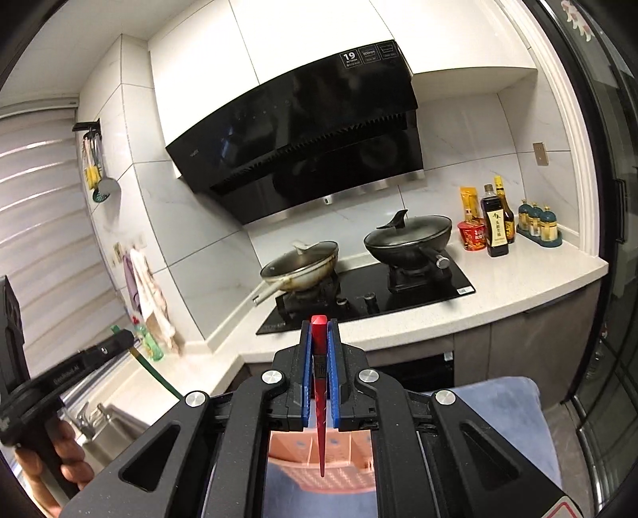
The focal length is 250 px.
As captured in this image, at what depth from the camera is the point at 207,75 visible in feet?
2.05

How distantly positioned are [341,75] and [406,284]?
0.72 meters

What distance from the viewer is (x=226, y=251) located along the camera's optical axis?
106.4cm

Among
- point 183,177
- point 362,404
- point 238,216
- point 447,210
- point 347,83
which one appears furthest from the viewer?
point 238,216

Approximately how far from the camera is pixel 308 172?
3.097 feet

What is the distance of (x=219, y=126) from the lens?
694 millimetres

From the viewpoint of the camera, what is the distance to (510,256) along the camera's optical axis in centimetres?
72.3

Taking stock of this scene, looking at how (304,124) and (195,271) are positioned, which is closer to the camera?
(304,124)

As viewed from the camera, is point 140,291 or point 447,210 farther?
point 447,210

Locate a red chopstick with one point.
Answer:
[320, 399]

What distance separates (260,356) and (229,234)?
622 millimetres

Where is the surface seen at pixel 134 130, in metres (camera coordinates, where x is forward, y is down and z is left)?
(0.615, -0.509, 0.690)

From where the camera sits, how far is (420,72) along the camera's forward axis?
1.674 ft

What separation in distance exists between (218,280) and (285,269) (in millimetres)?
319

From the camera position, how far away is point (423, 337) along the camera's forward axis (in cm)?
60.3

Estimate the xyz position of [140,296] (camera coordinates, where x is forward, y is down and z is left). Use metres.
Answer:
(0.750, 0.108, 0.681)

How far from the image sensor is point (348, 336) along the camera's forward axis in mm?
678

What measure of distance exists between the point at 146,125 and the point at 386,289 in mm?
1133
